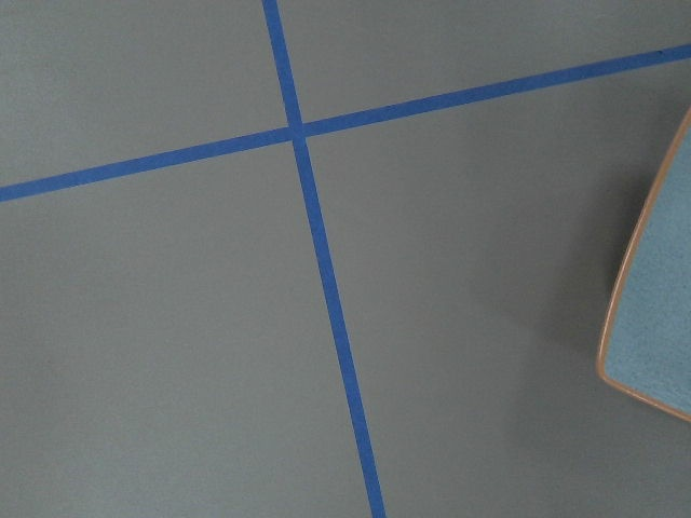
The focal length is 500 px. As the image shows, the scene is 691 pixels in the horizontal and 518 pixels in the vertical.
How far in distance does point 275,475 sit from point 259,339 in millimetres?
100

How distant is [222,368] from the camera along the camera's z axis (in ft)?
1.177

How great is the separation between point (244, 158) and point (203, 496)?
246 millimetres

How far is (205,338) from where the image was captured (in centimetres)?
35.8

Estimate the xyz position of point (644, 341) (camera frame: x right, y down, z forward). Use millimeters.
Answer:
(183, 49, 306)

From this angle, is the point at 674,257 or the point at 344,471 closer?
the point at 674,257

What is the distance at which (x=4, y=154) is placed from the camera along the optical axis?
351 millimetres

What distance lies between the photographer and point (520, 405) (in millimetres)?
364

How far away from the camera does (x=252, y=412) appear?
360mm

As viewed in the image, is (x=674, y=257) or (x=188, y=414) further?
(x=188, y=414)

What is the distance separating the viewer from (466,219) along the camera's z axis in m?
0.359

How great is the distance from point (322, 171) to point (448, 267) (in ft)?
0.372

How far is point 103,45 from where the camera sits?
35.0 cm

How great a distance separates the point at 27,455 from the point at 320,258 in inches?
10.01

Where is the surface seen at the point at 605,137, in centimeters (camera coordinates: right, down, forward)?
(18.6, -8.8, 35.8)

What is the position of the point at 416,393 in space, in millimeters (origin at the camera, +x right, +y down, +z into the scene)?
(51, 96, 362)

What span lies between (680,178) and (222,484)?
36.5 cm

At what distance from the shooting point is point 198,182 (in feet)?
1.162

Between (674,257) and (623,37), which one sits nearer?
(674,257)

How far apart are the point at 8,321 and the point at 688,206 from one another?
0.458 meters

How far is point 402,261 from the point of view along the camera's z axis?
35.9cm
